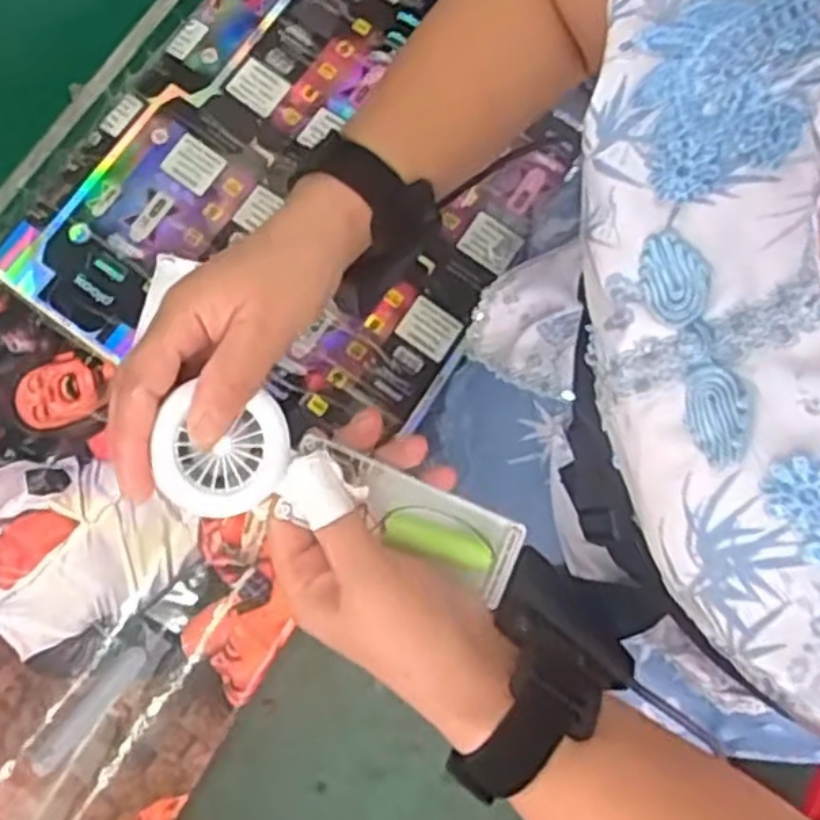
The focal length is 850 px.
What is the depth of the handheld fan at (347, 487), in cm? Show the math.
Edges: (153, 430), (525, 541)
True size ≈ 16.7 cm
Size in pixels = √((525 − 153)² + (541 − 430)²) = 388 px
Depth = focal length × true size / size in pixels = 850 × 16.7 / 388 = 36.6 cm
